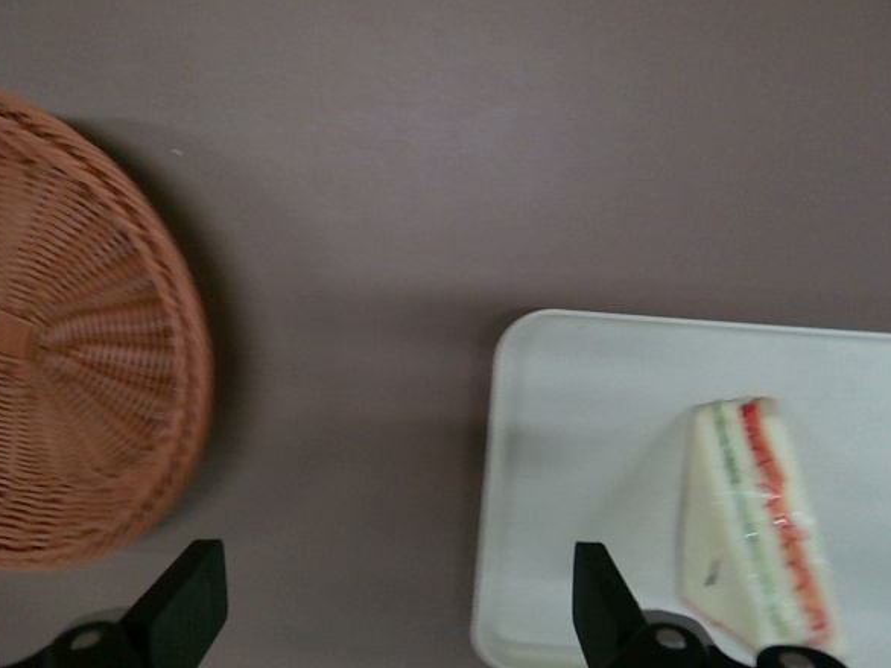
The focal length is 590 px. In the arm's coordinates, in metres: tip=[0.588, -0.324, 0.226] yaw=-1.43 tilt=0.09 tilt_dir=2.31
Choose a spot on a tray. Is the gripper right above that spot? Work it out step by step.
Tray: at (581, 428)
Going straight down, the gripper lands at: (452, 366)
Offset right in the picture ≈ 0.083 m
Offset up in the picture ≈ -0.041 m
Picture right, in the arm's axes = (cos(yaw), sin(yaw)) = (cos(-1.43), sin(-1.43)) = (0.140, -0.990)
Picture up, in the arm's axes = (-sin(yaw), cos(yaw)) = (0.990, 0.140)
Move = offset right × picture right + offset up × picture up = 0.083 × (0.140, -0.990) + (-0.041) × (0.990, 0.140) = (-0.029, -0.088) m
Target = tip + move = (0.588, -0.324) + (-0.029, -0.088) = (0.559, -0.412) m
Length of the move = √((-0.029)² + (-0.088)²) = 0.093 m
Lined up (within 0.02 m)? 0.093 ≥ 0.02, so no
